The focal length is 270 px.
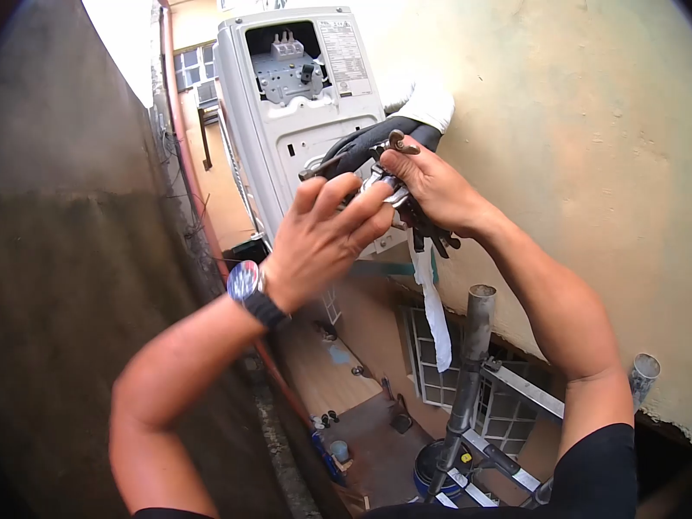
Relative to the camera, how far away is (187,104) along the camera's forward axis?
197.5cm

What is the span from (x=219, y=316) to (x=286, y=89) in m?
0.298

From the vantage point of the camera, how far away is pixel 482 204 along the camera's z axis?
0.237 m

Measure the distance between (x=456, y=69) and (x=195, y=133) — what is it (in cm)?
253.7

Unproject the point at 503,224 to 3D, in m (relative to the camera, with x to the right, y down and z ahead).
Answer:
(0.155, -0.034, 0.228)

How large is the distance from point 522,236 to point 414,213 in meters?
0.137

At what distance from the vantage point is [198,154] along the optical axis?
6.994 feet

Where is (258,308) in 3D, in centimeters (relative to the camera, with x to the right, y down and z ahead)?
(-8.2, 4.6, 23.8)

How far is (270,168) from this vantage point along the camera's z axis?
0.324 m

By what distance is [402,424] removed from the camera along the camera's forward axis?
315.2cm

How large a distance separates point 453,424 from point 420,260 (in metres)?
0.566

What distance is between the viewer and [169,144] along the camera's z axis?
70.57 inches

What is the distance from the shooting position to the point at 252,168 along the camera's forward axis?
328 mm

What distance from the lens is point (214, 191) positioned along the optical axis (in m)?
2.195

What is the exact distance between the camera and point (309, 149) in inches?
13.47

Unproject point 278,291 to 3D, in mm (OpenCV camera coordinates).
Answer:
(-66, 32, 257)
